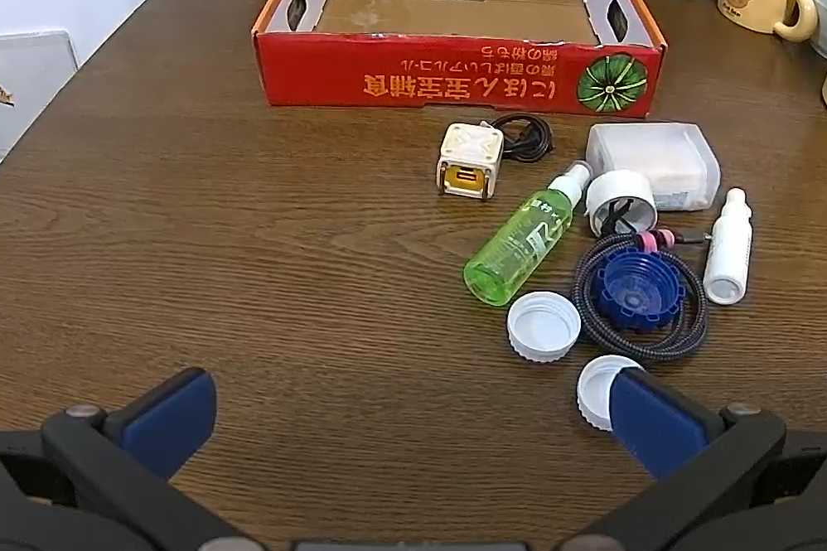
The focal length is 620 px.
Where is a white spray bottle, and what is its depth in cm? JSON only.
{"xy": [725, 248], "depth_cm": 36.1}
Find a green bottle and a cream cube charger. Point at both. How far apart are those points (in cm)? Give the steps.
Green bottle: pixel (522, 244), depth ~ 35.8 cm
Cream cube charger: pixel (468, 161), depth ~ 40.8 cm
Offset in the image plane ~ 6.0 cm
Depth offset = 40.8 - 35.8 = 5.0 cm
Total distance = sqrt(offset in the image plane**2 + depth offset**2) = sqrt(6.0**2 + 5.0**2) = 7.8 cm
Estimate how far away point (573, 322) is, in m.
0.34
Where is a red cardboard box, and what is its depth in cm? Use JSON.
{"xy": [460, 79], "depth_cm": 48.1}
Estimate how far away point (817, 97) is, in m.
0.54
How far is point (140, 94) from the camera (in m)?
0.54
